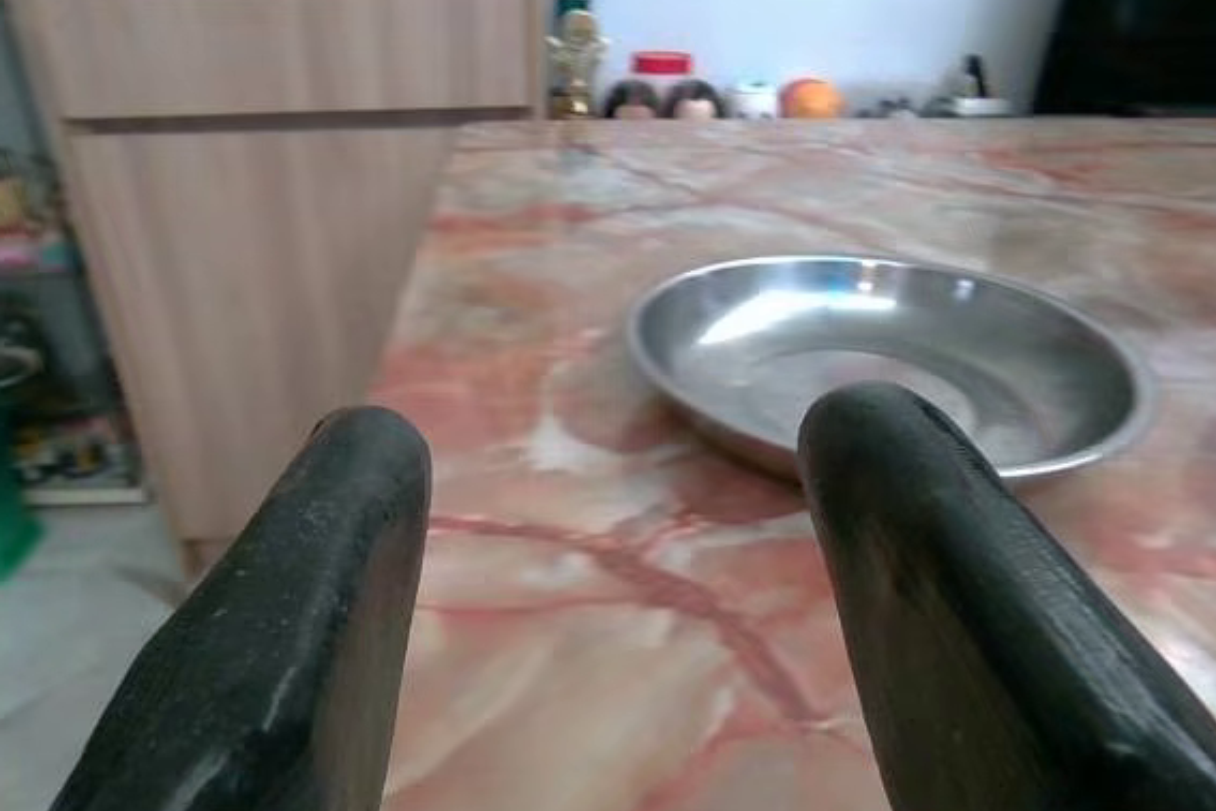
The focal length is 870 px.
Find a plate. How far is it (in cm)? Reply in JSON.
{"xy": [891, 355], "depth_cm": 38.7}
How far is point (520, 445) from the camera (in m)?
0.328
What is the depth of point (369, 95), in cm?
100.4
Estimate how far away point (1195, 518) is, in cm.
28.4
